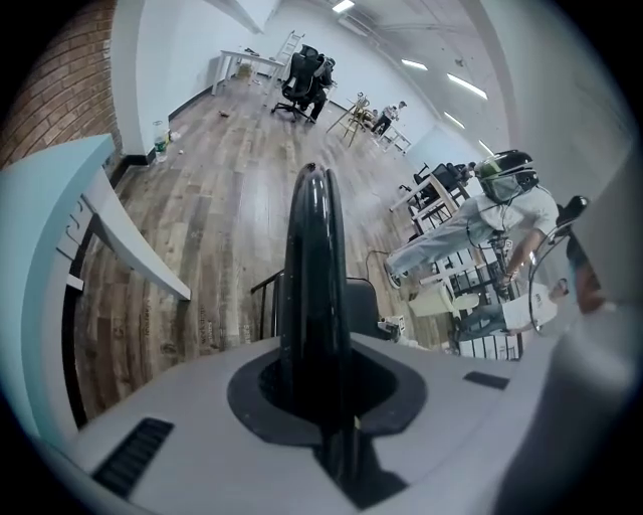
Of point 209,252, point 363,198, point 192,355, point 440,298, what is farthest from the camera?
point 363,198

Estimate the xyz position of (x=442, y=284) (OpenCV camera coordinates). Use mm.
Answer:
(1126, 244, 1162)

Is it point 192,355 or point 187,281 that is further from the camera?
point 187,281

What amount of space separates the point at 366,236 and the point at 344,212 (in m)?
0.33

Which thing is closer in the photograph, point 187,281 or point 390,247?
point 187,281

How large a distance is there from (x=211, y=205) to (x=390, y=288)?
1.62 meters

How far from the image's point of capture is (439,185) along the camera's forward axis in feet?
4.76

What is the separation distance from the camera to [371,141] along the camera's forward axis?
3860 mm

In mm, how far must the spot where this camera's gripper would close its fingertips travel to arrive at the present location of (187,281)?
859

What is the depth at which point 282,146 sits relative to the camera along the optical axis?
150.4 centimetres

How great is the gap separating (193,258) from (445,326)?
2.86 metres

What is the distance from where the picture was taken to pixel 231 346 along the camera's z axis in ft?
2.02

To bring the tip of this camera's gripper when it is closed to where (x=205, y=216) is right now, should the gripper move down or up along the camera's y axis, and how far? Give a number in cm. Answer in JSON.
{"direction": "up", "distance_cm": 30.7}

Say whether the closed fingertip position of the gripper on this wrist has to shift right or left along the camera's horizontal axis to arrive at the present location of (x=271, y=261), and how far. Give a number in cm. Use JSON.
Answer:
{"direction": "left", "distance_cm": 30.2}

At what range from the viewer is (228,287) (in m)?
0.73

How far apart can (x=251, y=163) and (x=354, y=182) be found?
4.321ft

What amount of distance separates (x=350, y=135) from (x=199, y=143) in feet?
10.91

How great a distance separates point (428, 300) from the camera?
4.157ft

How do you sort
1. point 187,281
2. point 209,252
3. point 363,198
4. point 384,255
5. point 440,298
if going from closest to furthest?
point 187,281 < point 209,252 < point 440,298 < point 384,255 < point 363,198

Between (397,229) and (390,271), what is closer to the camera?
(390,271)

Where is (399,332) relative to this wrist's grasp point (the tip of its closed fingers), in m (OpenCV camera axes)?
(0.307, 0.243, 0.417)

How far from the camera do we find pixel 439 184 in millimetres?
1458

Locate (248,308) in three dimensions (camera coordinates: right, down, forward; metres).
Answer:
(-0.372, 0.267, 0.736)

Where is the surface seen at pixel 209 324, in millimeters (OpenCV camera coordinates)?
(-533, 324, 609)

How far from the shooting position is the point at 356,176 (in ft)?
6.68

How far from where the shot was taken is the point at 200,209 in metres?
0.80

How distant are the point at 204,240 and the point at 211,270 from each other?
0.607 ft
